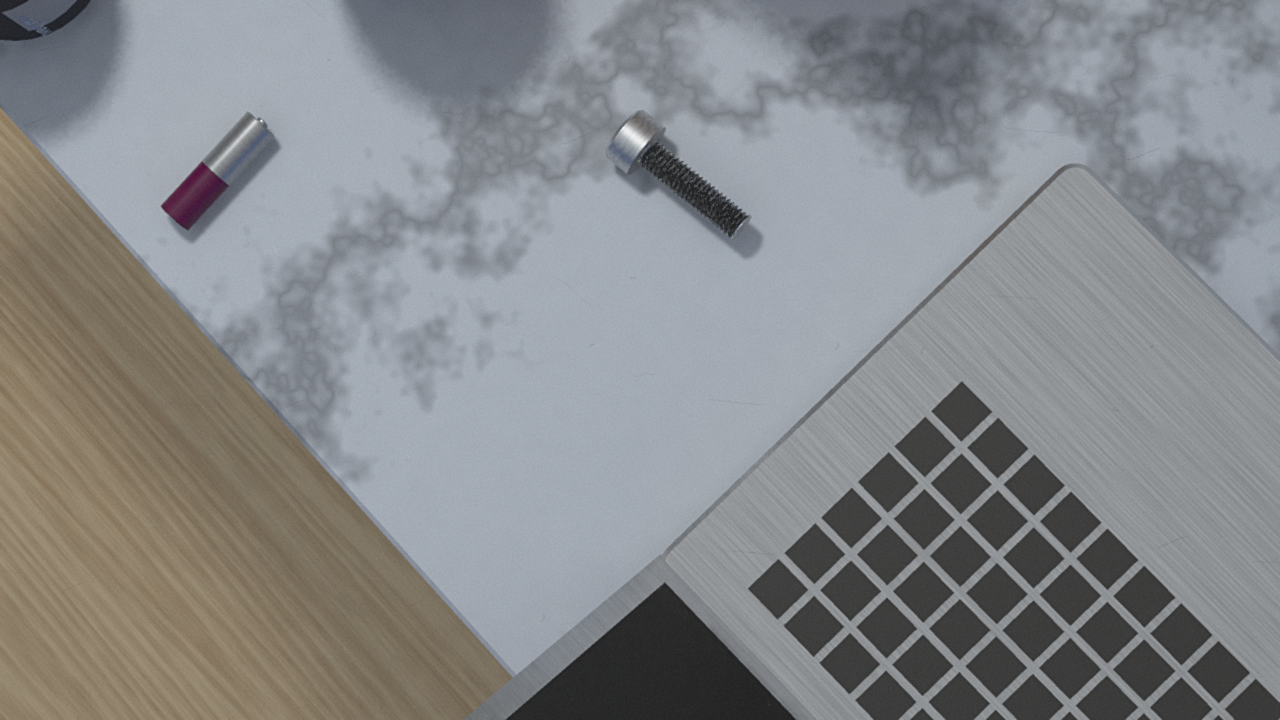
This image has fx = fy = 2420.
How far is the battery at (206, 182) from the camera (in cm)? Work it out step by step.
Real size ~ 5.1 cm
Edge pixels: (173, 219), (263, 121)
Size in the image = sqrt((263 - 173)**2 + (219 - 121)**2) = 133 px
Distance = focal length * real size / size in the image = 2420 * 5.1 / 133 = 92.8 cm
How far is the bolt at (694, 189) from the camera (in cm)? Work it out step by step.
Real size ~ 6.0 cm
Edge pixels: (619, 129), (743, 228)
Size in the image = sqrt((743 - 619)**2 + (228 - 129)**2) = 159 px
Distance = focal length * real size / size in the image = 2420 * 6.0 / 159 = 91.3 cm
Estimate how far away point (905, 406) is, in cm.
90.1
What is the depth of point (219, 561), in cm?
165.6
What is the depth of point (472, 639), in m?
1.639
